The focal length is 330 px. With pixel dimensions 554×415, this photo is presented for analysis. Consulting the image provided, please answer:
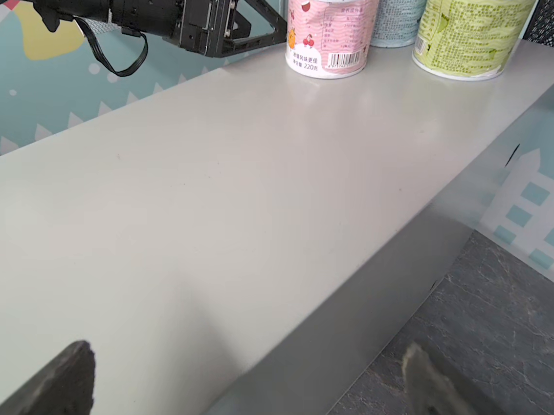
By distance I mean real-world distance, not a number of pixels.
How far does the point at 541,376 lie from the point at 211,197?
0.526 metres

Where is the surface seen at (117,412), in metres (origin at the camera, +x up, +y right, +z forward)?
(-0.069, -0.058, 0.121)

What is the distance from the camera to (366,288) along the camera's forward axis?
199 millimetres

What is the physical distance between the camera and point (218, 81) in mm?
277

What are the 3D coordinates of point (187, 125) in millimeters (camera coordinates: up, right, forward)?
(58, -67, 235)

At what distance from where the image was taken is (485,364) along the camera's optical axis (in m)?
0.490

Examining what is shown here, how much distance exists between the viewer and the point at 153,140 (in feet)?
0.728

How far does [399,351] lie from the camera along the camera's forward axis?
0.494 meters

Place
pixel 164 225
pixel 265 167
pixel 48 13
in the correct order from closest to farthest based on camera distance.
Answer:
1. pixel 164 225
2. pixel 265 167
3. pixel 48 13

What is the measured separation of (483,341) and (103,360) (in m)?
0.532

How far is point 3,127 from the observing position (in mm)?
537

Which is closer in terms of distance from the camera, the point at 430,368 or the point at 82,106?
the point at 430,368

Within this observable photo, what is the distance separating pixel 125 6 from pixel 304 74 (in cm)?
16.2

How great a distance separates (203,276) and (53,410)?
0.279 feet

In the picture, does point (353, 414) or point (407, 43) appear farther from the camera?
point (353, 414)

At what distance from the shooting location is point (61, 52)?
0.530 metres

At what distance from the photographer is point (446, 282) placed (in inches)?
22.26

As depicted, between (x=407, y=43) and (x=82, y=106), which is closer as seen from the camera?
(x=407, y=43)

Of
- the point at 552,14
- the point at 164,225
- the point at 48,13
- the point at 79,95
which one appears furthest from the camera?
the point at 79,95

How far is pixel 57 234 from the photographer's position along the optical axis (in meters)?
0.168

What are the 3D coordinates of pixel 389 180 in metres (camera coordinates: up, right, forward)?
(0.016, 0.066, 0.203)

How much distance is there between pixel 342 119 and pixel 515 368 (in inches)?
17.56

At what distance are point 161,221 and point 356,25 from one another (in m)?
0.203
